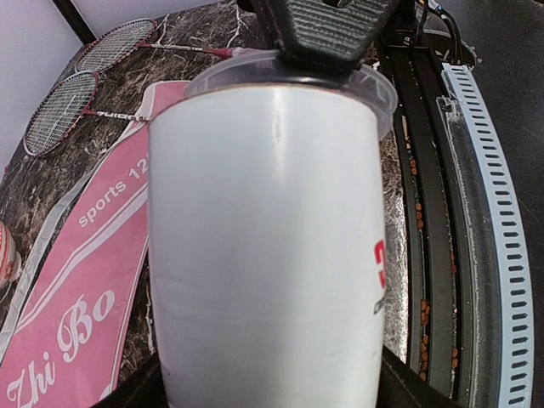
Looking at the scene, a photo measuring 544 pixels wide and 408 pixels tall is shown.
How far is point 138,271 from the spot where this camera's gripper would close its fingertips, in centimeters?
21.7

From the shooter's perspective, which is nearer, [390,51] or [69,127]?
[390,51]

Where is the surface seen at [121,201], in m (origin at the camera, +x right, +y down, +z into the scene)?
(-0.164, -0.004, 0.307)

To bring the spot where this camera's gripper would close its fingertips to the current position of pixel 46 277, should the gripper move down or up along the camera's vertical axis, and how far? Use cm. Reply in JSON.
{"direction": "down", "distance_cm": 3.4}

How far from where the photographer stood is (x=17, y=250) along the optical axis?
333mm

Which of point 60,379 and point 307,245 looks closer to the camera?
point 307,245

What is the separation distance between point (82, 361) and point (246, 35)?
19.77 inches

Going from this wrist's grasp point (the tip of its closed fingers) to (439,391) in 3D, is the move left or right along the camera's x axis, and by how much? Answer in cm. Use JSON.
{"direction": "right", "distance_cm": 4.2}

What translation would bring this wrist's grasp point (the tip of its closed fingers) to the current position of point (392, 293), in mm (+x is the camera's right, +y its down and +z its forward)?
(102, 19, 124)

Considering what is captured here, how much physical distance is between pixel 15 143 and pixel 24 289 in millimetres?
411

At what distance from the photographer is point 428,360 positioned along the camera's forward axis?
7.33 inches

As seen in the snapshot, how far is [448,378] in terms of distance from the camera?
0.567 feet

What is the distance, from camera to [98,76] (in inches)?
18.50

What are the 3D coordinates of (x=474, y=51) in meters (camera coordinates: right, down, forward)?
(0.306, -0.224, 0.307)

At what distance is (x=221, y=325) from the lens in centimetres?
5.2

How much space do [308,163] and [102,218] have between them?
31.7cm

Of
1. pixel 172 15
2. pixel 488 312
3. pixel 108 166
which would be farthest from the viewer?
pixel 172 15

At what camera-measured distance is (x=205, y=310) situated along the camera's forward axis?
0.053m

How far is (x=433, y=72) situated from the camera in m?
0.309

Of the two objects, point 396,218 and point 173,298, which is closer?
point 173,298

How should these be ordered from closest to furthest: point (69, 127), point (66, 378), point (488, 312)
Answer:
1. point (488, 312)
2. point (66, 378)
3. point (69, 127)

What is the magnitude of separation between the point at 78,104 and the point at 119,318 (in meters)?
0.419

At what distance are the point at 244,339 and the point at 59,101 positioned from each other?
0.659 metres

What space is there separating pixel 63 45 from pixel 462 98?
91.0 cm

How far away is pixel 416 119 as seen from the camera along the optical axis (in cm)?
28.2

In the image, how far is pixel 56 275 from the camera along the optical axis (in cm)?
27.8

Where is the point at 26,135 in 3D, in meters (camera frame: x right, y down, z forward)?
(-0.509, -0.149, 0.466)
